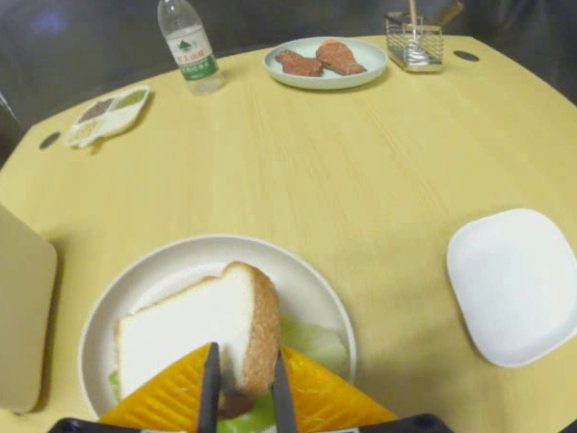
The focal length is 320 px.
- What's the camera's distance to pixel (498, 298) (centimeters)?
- 21.0 centimetres
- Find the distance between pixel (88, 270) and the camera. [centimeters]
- 27.6 centimetres
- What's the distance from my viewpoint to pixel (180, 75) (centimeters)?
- 58.8 centimetres
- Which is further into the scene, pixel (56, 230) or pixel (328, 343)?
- Pixel (56, 230)
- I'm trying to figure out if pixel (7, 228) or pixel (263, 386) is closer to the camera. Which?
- Pixel (263, 386)
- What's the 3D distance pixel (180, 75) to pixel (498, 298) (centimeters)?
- 69.3 centimetres
